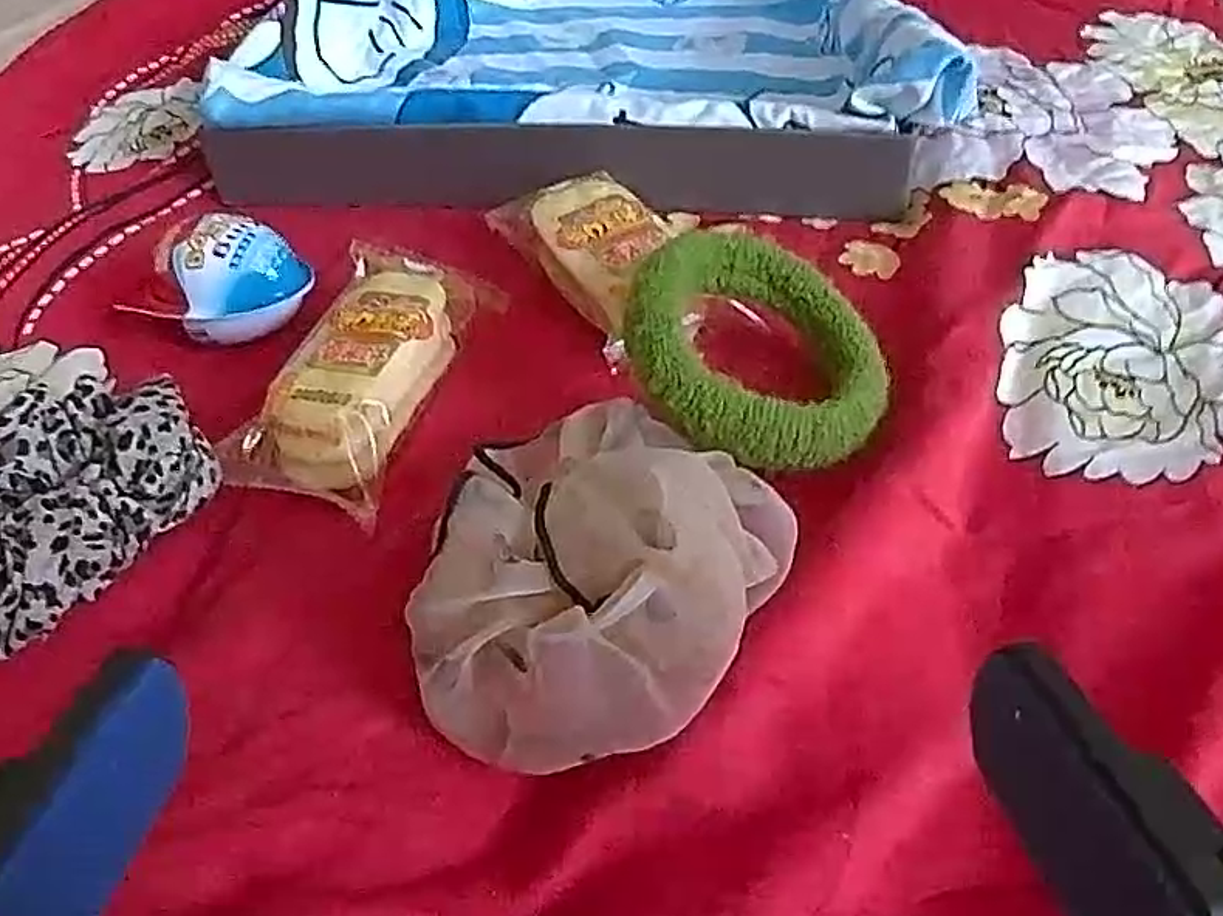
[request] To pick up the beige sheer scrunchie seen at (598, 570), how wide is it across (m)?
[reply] 0.070 meters
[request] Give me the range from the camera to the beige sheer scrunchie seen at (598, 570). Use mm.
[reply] 203 millimeters
